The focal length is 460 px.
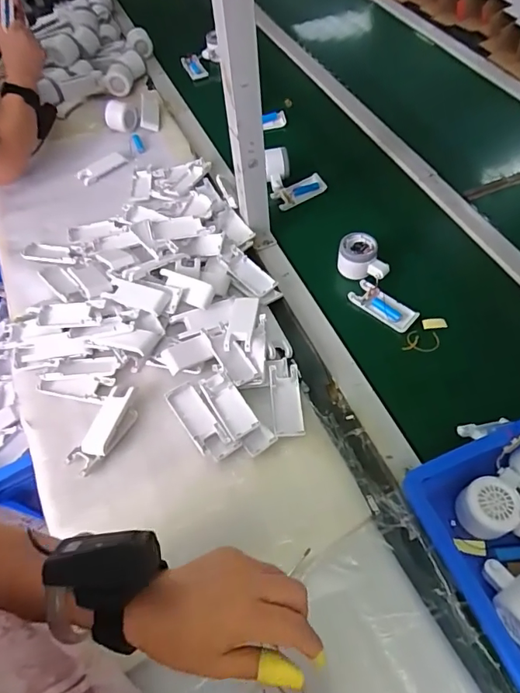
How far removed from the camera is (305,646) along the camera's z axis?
1.011ft

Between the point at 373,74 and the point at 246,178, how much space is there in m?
0.812

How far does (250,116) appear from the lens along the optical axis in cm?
62.4

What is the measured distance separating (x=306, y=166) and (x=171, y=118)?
326 mm

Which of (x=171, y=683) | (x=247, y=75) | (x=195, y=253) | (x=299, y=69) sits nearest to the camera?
(x=171, y=683)

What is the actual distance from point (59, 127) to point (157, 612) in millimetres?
1023

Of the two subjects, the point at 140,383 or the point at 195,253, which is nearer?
the point at 140,383

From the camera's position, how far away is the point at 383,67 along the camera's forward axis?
1.247 meters

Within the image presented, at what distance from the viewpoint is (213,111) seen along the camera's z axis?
112.6cm

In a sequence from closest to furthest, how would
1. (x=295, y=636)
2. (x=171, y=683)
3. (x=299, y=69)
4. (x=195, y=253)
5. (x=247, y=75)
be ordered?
(x=295, y=636)
(x=171, y=683)
(x=247, y=75)
(x=195, y=253)
(x=299, y=69)

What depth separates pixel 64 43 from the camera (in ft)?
3.485

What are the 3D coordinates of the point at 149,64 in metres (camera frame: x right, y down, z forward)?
(-0.271, -0.691, 1.137)

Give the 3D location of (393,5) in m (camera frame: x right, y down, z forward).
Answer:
(0.370, -0.949, 1.288)

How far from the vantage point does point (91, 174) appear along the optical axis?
0.912m

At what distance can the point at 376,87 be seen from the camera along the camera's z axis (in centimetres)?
123.9

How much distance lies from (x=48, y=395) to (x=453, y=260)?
0.671m

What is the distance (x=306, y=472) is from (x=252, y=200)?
431 mm

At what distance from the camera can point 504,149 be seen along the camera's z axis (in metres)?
1.047

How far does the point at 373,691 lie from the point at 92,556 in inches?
12.78

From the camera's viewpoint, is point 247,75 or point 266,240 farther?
point 266,240

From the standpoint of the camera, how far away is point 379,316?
0.702 m

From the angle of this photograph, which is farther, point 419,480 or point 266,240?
point 266,240

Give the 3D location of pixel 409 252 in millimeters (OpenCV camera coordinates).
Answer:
(264, -166, 819)
